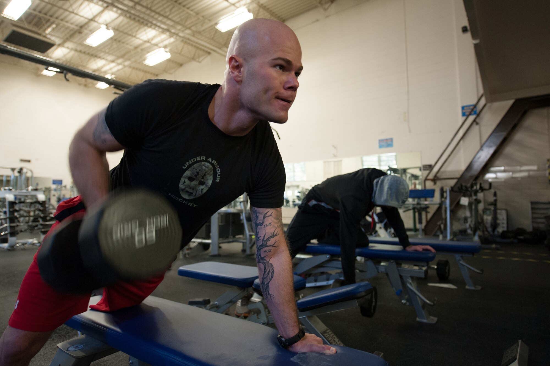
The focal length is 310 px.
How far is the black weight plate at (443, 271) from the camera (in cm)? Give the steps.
Opposite edges: (443, 259), (443, 280)
Physical size ≈ 21.2 cm
Apparent size = 280 - 259 = 21 px
Distance from the camera = focal length · physical size / apparent size = 310 · 21.2 / 21 = 313.0 cm
